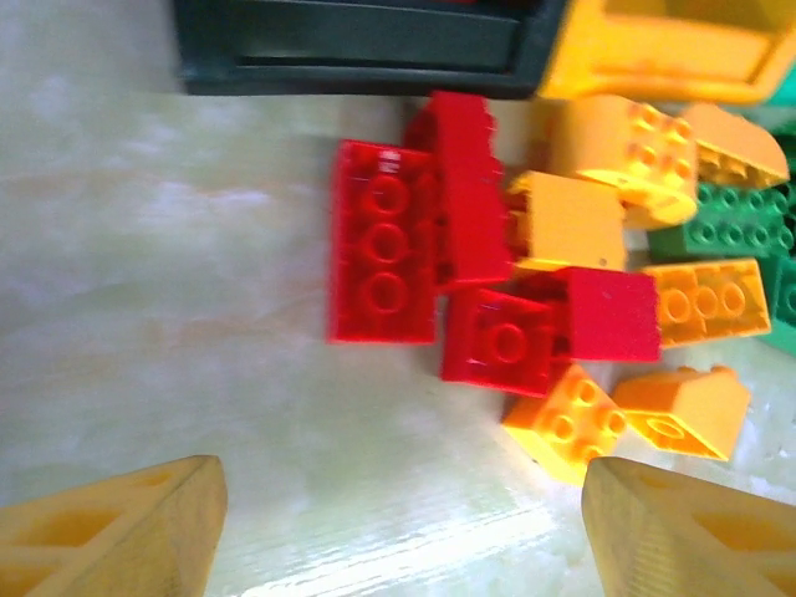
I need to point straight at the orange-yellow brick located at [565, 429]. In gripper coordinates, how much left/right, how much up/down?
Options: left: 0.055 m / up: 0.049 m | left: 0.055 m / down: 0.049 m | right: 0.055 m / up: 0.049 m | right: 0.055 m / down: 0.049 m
right: 0.055 m / down: 0.049 m
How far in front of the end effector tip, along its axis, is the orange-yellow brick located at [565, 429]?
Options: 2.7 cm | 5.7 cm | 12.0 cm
5.7 cm
